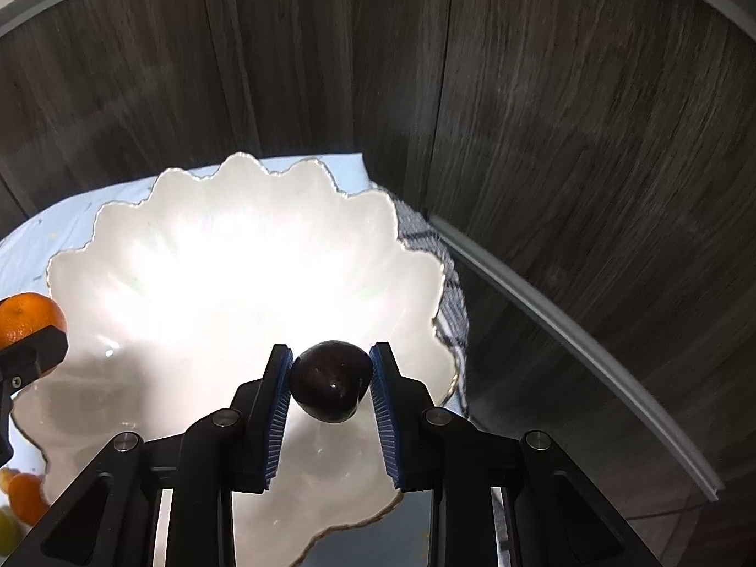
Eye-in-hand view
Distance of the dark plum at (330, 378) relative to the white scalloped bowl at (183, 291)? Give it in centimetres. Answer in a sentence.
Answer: The white scalloped bowl at (183, 291) and the dark plum at (330, 378) are 19.7 centimeters apart.
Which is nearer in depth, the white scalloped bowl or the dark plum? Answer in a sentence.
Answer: From the camera's viewpoint, the closer of the white scalloped bowl and the dark plum is the dark plum.
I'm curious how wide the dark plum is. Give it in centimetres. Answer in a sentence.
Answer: The dark plum is roughly 2.5 centimeters across.
